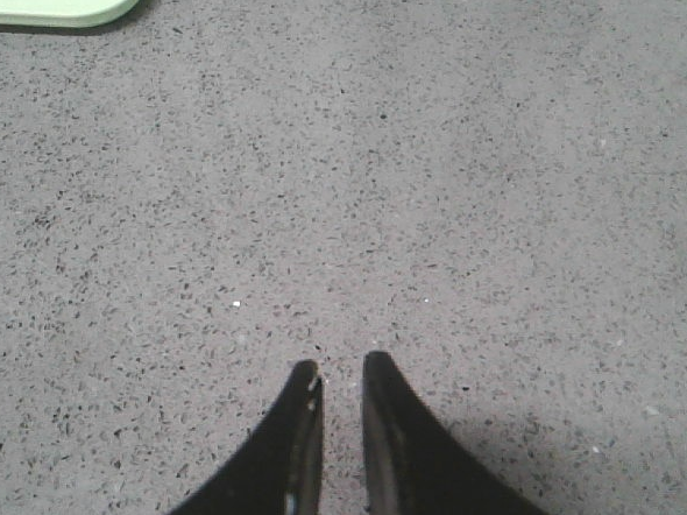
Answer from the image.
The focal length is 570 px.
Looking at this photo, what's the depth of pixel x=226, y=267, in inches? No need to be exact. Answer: It's roughly 10 in from the lens.
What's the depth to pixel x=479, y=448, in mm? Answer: Somewhere near 214 mm.
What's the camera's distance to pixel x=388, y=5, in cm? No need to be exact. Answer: Approximately 34 cm.
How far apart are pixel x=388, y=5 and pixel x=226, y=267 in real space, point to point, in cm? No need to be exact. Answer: It comes to 20 cm.
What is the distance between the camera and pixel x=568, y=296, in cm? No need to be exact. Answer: Roughly 25 cm.
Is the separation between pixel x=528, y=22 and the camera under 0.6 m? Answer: yes
